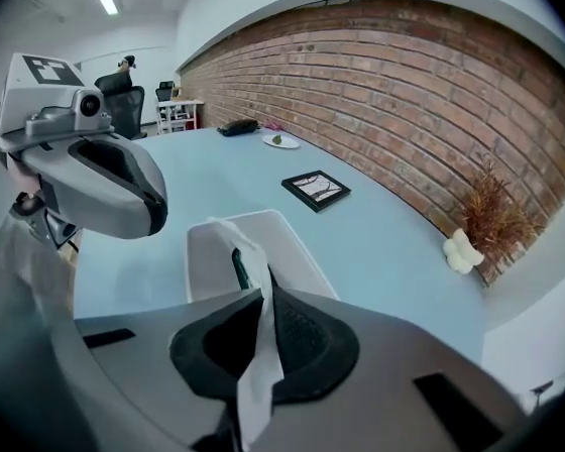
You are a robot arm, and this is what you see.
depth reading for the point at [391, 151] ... 42.9 centimetres
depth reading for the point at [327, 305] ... 8.6 centimetres
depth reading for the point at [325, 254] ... 24.6 centimetres
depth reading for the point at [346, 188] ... 38.9 centimetres
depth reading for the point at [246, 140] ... 53.4 centimetres
